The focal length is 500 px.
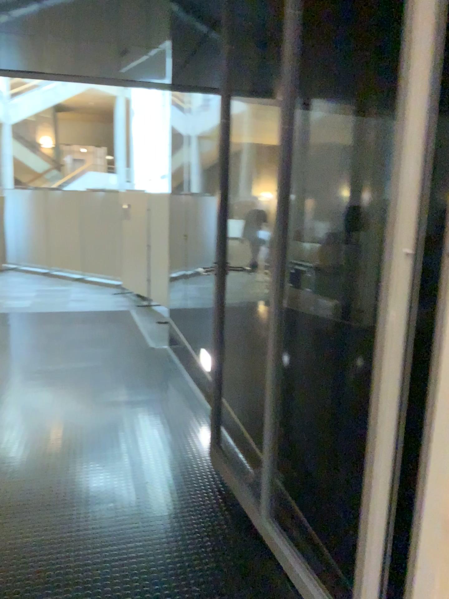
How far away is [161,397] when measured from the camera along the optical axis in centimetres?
388

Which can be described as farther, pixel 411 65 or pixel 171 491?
pixel 171 491

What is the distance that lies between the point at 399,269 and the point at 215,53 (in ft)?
9.89

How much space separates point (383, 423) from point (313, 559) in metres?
0.77

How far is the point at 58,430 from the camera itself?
3230 mm

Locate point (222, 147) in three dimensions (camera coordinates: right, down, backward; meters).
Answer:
(-0.02, -0.73, -2.44)

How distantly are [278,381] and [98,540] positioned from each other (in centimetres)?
104

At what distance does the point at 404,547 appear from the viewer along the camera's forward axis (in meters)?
1.48

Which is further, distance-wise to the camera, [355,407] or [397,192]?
[355,407]

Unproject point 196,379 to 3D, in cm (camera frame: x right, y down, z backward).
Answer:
(-23, 64, -393)

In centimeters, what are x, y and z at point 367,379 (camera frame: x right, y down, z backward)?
(44, 25, -156)

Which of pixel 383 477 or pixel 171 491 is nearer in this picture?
pixel 383 477

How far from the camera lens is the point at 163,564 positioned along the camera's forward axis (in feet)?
6.50

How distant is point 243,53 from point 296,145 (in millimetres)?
839

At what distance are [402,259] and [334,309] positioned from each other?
0.52 metres

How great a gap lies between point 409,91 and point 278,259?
0.77 meters

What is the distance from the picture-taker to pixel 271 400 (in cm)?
199

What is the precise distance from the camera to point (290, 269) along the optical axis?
5.80 feet

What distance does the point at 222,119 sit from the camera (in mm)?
2410

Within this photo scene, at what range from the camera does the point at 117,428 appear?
329cm

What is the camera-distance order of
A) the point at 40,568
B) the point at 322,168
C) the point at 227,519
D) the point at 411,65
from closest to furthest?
1. the point at 411,65
2. the point at 322,168
3. the point at 40,568
4. the point at 227,519

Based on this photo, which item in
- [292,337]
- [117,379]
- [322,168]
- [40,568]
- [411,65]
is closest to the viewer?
[411,65]

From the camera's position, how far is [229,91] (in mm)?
2324
